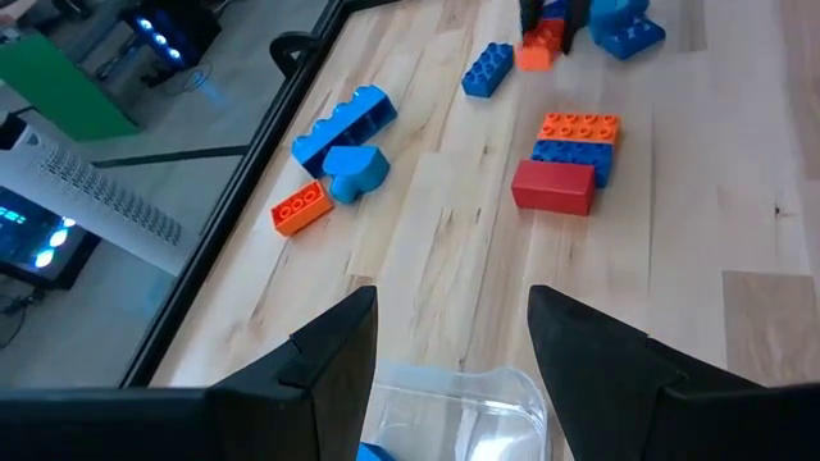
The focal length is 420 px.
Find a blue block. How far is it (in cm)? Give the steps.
Pixel: (360, 117)
Opposite edges: (301, 163), (386, 95)
Apparent size = sqrt((386 - 301)**2 + (163 - 95)**2) = 109 px
Actual size ~ 12.5 cm
Distance = focal length * actual size / apparent size = 420 * 12.5 / 109 = 48.2 cm
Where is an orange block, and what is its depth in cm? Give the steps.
Pixel: (309, 204)
Opposite edges: (274, 226), (324, 193)
Apparent size = sqrt((324 - 274)**2 + (226 - 193)**2) = 60 px
Actual size ~ 6.4 cm
Distance = focal length * actual size / apparent size = 420 * 6.4 / 60 = 44.8 cm
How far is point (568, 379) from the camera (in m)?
0.084
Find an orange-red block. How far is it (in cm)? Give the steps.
Pixel: (536, 50)
Opposite edges: (522, 41), (558, 48)
Apparent size = sqrt((558 - 522)**2 + (48 - 41)**2) = 37 px
Actual size ~ 3.4 cm
Distance = focal length * actual size / apparent size = 420 * 3.4 / 37 = 38.6 cm
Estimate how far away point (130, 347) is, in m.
1.796
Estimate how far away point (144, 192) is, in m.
2.413
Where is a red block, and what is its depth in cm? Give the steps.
Pixel: (554, 186)
Opposite edges: (513, 184), (593, 191)
Apparent size = sqrt((593 - 513)**2 + (191 - 184)**2) = 80 px
Actual size ~ 6.2 cm
Distance = focal length * actual size / apparent size = 420 * 6.2 / 80 = 32.5 cm
